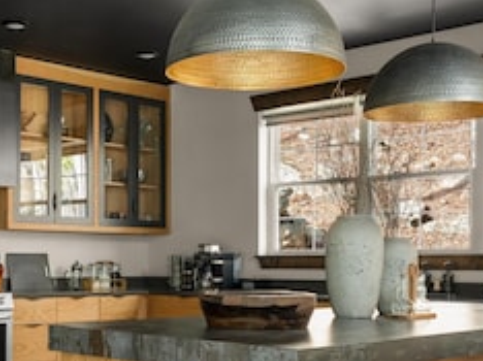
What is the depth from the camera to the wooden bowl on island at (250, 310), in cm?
263.7
